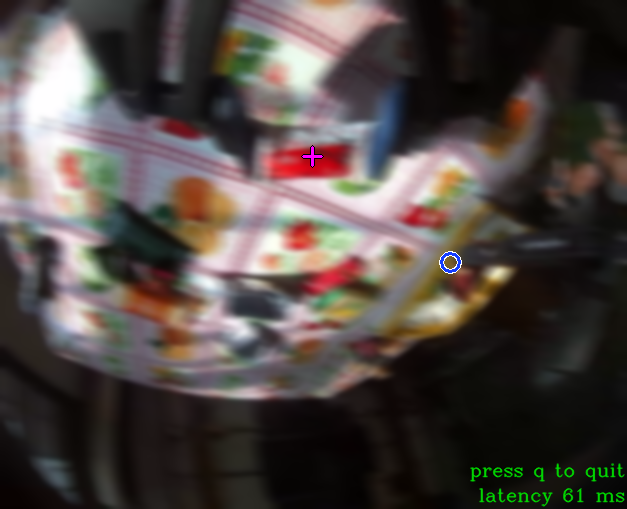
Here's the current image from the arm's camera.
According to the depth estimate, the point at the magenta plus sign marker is 104 mm from the camera.
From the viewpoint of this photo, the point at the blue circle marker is 279 mm away.
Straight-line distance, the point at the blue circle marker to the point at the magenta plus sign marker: 256 mm.
